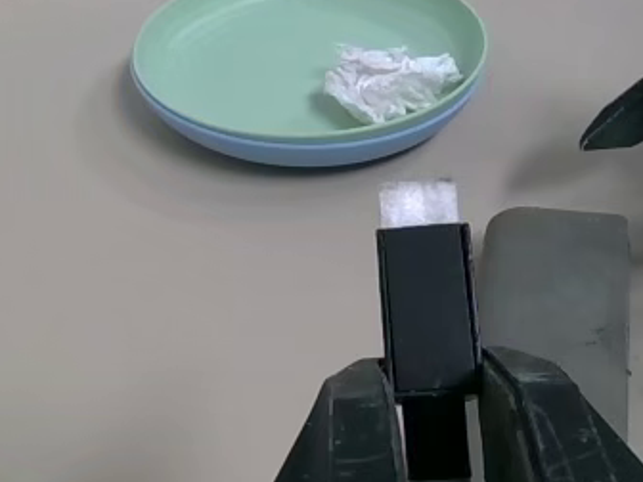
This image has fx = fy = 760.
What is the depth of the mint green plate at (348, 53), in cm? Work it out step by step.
True size ≈ 18.6 cm
Opposite edges: (133, 53), (485, 53)
Apparent size = 485 - 133 = 352 px
Depth = focal length · true size / apparent size = 760 · 18.6 / 352 = 40.2 cm
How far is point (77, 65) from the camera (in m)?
0.436
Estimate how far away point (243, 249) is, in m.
0.330
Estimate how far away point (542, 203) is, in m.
0.350
